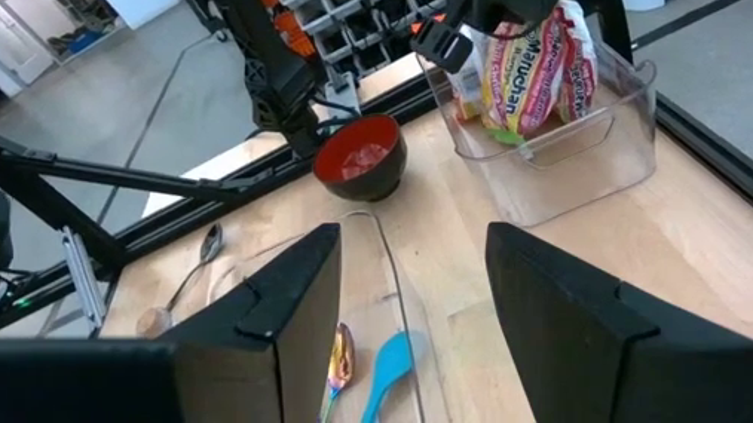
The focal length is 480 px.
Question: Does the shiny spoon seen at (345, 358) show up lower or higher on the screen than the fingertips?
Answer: lower

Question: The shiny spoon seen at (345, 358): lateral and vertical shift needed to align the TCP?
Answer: left by 2.9 cm and down by 25.0 cm

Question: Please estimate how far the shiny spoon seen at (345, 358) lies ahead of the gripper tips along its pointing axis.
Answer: roughly 23.0 cm

